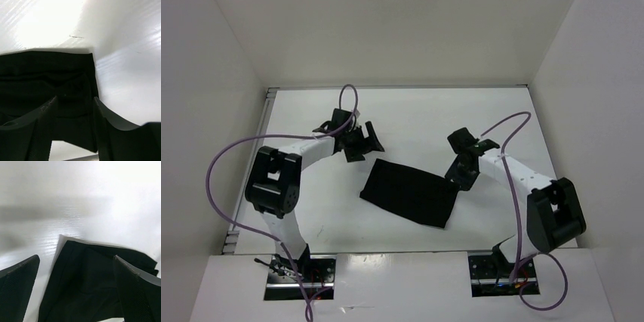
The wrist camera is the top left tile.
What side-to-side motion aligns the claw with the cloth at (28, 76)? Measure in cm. It comes to 7.0 cm to the left.
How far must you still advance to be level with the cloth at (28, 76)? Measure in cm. Still 5.2 cm.
